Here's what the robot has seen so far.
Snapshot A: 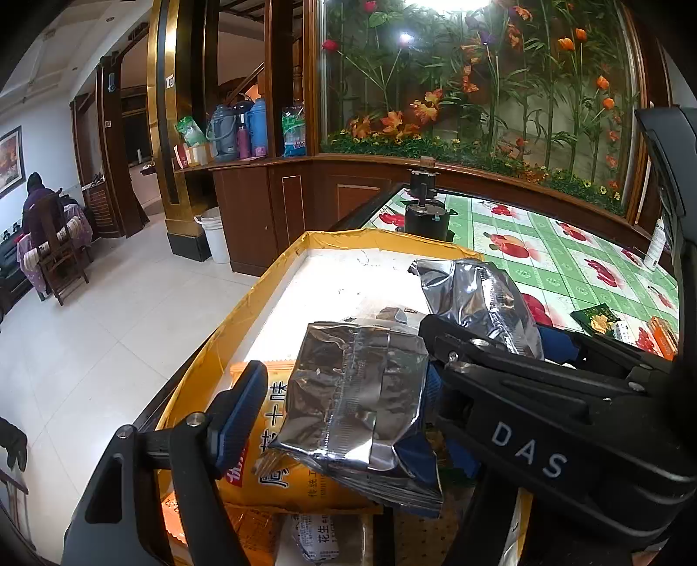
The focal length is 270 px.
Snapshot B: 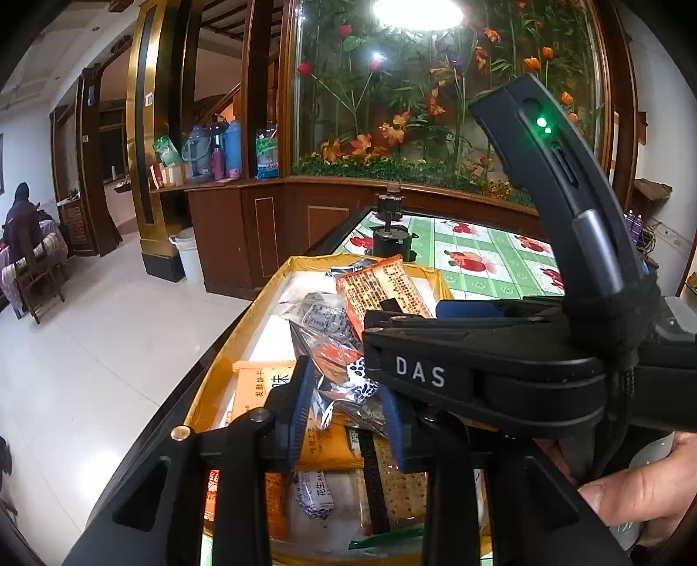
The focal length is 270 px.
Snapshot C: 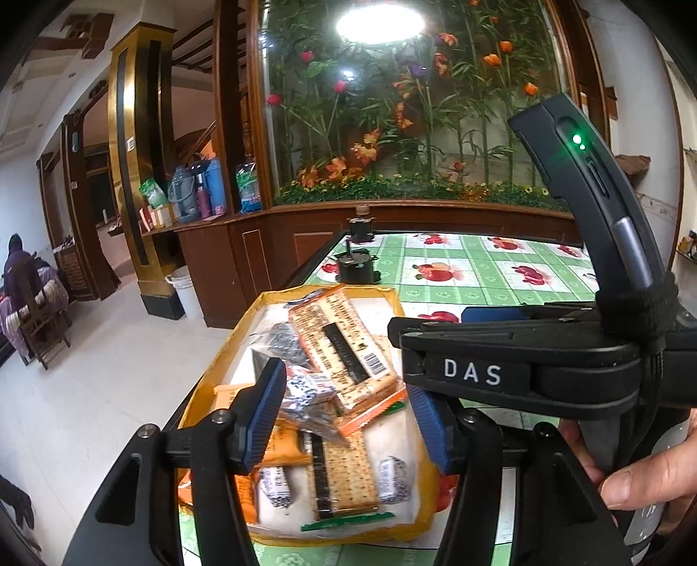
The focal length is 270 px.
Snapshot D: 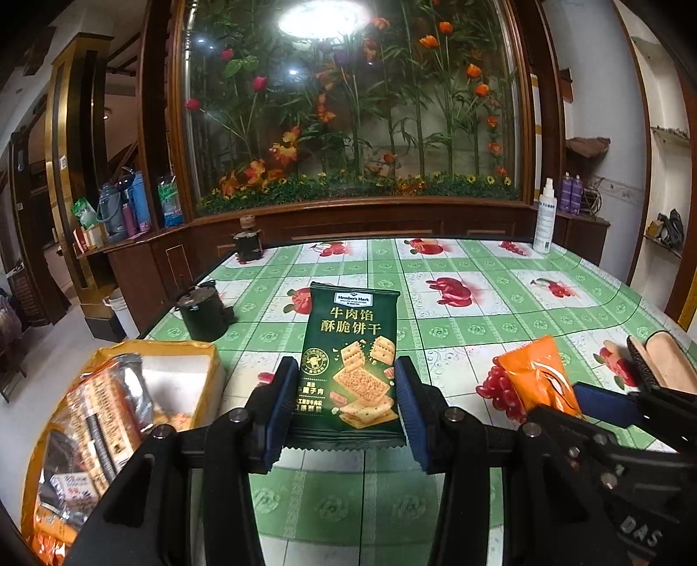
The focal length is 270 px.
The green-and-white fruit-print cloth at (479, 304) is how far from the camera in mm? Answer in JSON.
{"answer_mm": 346}
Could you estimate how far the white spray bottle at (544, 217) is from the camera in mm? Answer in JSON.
{"answer_mm": 466}
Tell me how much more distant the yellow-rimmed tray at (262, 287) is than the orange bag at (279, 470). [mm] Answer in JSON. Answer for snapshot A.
{"answer_mm": 113}
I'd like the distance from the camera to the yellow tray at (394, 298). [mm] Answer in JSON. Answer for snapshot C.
{"answer_mm": 342}
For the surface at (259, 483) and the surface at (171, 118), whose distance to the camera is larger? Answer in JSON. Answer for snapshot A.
{"answer": "surface at (171, 118)"}
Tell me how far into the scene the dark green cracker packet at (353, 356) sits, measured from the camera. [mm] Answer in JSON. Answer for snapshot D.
{"answer_mm": 126}
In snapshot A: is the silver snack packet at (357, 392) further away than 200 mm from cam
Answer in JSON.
{"answer": false}
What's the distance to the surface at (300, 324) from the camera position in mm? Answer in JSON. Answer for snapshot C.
{"answer_mm": 236}
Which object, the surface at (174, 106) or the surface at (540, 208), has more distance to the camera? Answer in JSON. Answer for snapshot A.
{"answer": "surface at (174, 106)"}
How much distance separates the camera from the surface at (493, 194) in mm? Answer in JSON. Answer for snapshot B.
{"answer_mm": 1168}
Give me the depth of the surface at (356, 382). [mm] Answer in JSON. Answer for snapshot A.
{"answer_mm": 99}
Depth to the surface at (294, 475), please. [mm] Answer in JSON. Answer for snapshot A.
{"answer_mm": 88}
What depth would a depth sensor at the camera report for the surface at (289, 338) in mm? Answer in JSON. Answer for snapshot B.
{"answer_mm": 254}
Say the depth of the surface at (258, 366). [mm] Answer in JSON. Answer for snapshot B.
{"answer_mm": 188}
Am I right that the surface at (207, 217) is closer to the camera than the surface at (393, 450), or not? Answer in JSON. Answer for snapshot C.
{"answer": false}
